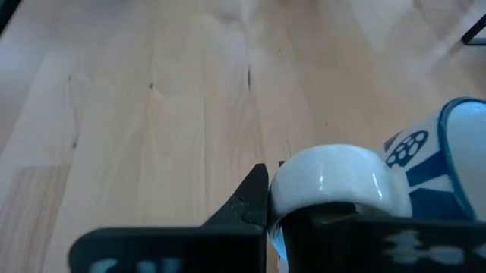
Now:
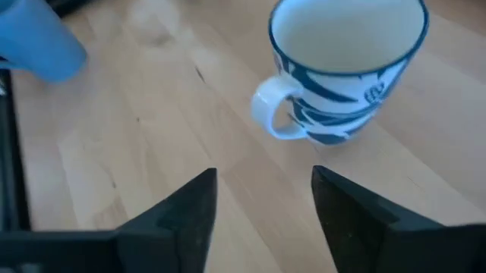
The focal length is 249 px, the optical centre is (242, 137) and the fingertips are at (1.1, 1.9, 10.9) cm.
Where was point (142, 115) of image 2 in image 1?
[158, 84]
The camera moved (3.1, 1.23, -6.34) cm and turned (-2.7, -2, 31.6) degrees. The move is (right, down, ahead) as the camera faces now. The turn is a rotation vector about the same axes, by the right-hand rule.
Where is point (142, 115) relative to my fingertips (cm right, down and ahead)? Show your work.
In image 1: (158, 84)
Lens distortion: small
With the camera's turn undone = (158, 84) rotated by (2.7, 2, -31.6) degrees = (148, 122)
Parallax in y = 122 - 115 = 7 px, too small to triangulate
Depth by eye: about 28.4 cm
Right of the camera = (x - centre x) * depth / focal length = (142 - 242) * 28.4 / 249 = -11.4 cm
Down from the camera = (y - centre y) * depth / focal length = (115 - 137) * 28.4 / 249 = -2.5 cm
Offset = (right, down, depth) - fingertips = (-11.4, -2.5, 28.4) - (1.1, 1.9, 10.9) = (-12.5, -4.4, 17.5) cm
Is that point where the fingertips would close? no
